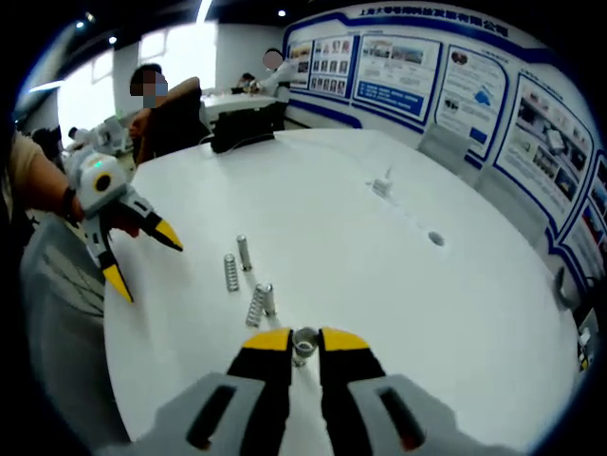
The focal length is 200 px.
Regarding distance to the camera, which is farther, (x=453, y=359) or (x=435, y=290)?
(x=435, y=290)

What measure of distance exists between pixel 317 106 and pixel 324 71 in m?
0.703

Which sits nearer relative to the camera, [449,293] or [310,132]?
[449,293]

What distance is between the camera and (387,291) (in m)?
0.256

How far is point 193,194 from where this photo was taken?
1.231 ft

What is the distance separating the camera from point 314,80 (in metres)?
2.795

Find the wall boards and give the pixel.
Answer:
[394, 71]

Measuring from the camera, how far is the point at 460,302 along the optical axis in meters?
0.243

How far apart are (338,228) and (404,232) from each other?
13.6cm

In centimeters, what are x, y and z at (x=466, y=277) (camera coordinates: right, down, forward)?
(30.0, 8.1, 28.2)

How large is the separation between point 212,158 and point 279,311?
1.627ft

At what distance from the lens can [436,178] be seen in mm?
607

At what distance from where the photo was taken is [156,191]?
14.86 inches

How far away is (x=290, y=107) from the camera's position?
3.772 m

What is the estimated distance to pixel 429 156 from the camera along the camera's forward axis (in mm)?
1498

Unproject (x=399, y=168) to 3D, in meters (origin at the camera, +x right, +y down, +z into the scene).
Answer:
(0.313, -0.223, 0.595)

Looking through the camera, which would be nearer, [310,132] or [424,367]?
[424,367]

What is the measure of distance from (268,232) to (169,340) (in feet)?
0.723
